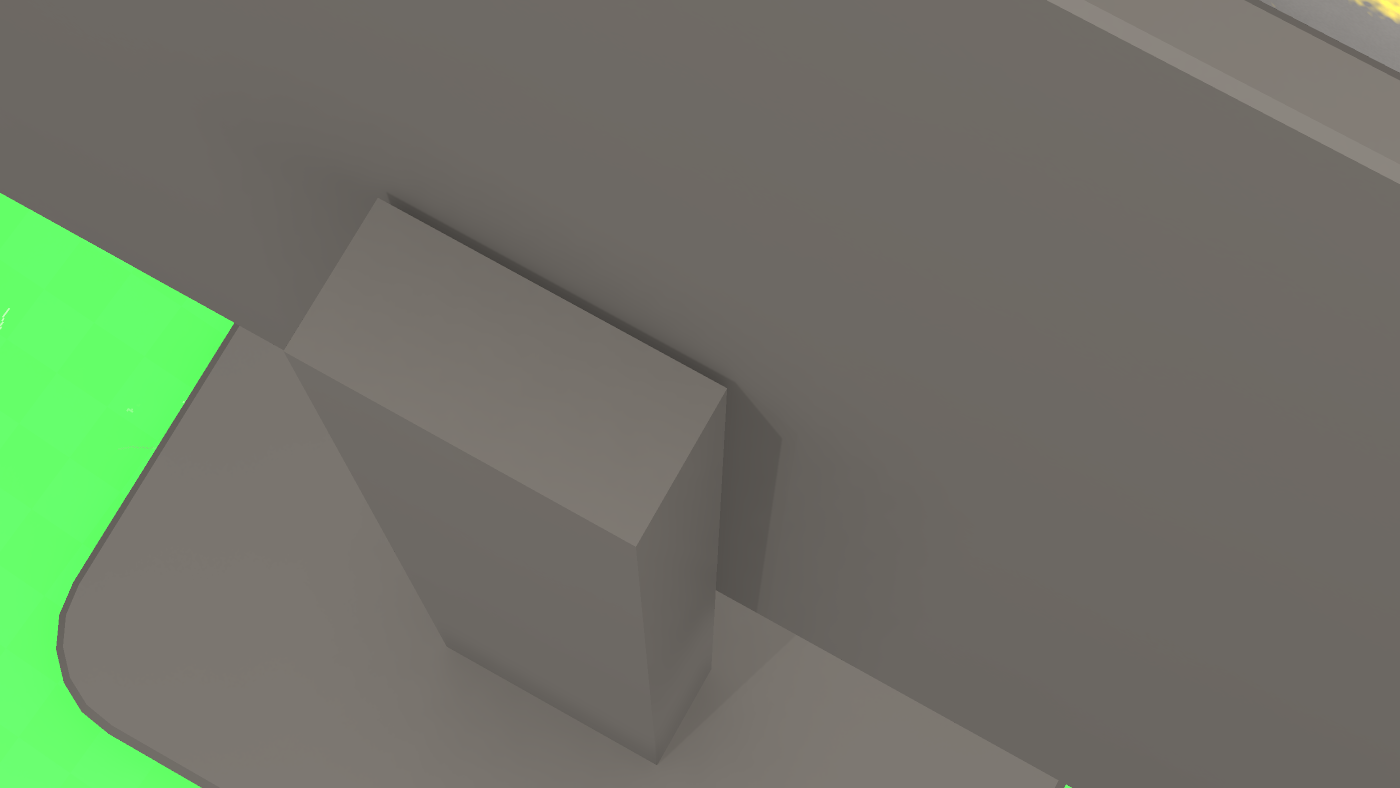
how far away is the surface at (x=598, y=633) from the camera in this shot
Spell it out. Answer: forty-nine centimetres
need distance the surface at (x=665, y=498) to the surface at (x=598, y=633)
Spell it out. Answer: ten centimetres
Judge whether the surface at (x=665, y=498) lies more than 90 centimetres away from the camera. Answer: no
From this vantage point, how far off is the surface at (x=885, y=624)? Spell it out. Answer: forty-nine centimetres
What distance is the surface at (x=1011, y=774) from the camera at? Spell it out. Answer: sixty-four centimetres
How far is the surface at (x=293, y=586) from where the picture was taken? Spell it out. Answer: sixty-five centimetres
